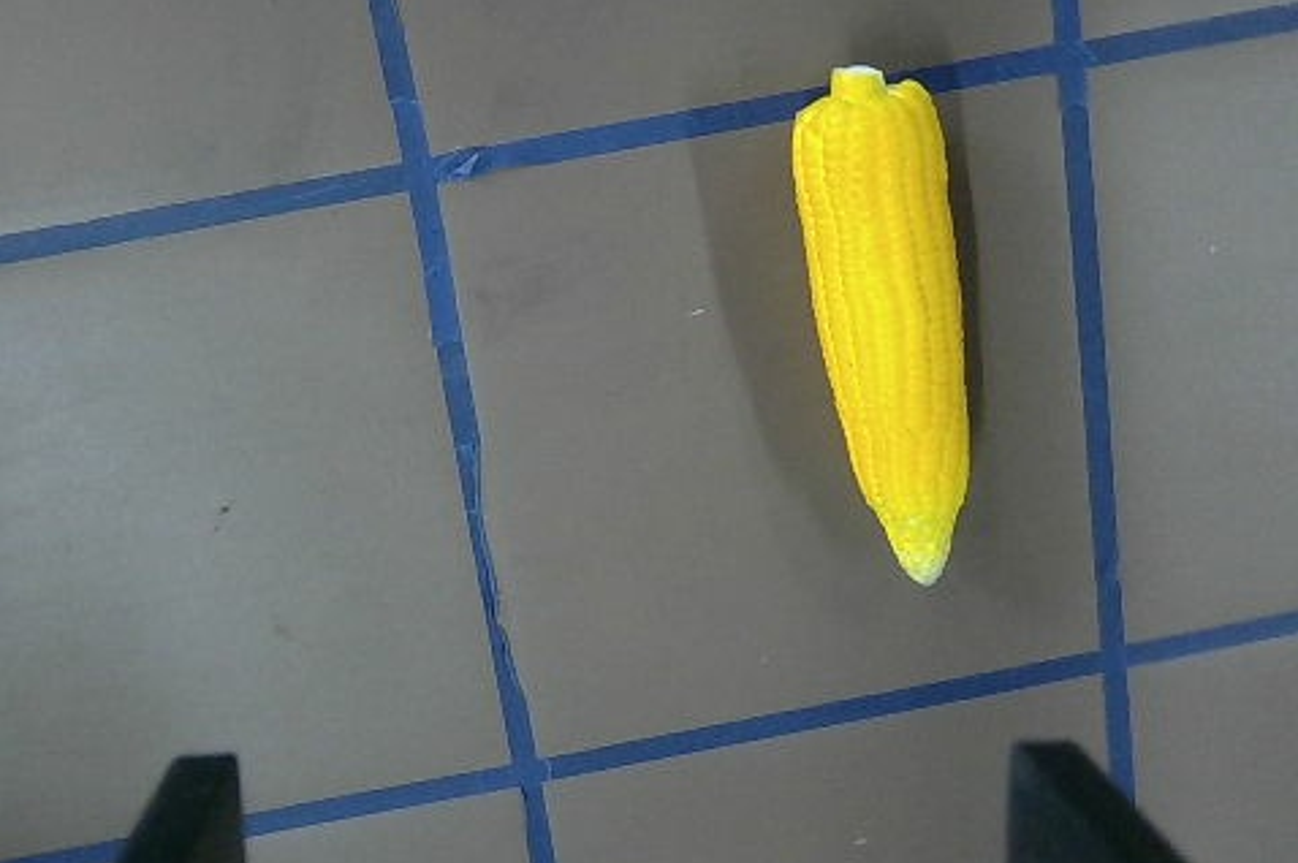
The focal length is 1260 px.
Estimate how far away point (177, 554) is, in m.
0.476
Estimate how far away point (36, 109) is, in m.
0.438
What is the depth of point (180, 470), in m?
0.469
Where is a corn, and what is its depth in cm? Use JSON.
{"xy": [864, 145], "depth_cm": 41.3}
